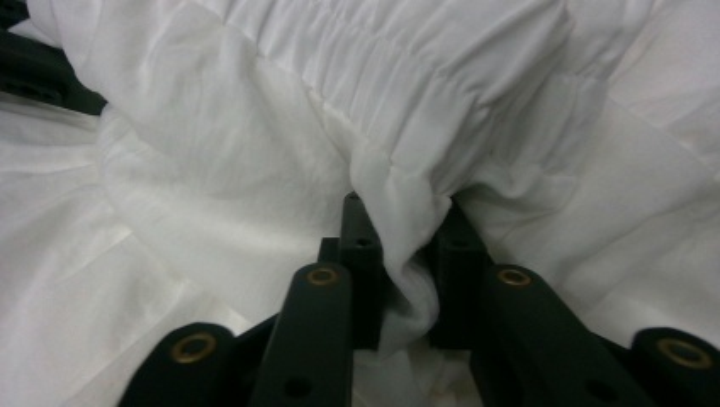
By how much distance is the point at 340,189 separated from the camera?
107 millimetres

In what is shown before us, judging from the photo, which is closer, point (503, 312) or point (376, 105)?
point (503, 312)

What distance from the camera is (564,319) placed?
0.193 feet

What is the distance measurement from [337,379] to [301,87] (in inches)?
3.06

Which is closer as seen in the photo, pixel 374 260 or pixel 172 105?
pixel 374 260

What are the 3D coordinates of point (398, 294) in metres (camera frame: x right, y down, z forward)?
(0.009, 0.020, 0.081)

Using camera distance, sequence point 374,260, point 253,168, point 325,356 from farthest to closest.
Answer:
point 253,168
point 374,260
point 325,356

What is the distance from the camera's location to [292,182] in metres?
0.11

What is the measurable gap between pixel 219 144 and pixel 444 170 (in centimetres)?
6.6

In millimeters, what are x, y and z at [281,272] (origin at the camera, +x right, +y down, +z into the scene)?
(-23, 20, 107)

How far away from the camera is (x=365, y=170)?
0.291ft

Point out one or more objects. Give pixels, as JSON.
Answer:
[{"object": "ruched band", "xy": [399, 246]}]

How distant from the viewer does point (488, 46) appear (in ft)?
0.25

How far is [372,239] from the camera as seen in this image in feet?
0.26

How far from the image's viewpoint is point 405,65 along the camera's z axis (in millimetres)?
83

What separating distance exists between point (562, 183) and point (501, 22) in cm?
4.4

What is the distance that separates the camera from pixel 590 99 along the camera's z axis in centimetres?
9.3

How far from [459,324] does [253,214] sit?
7.0 cm
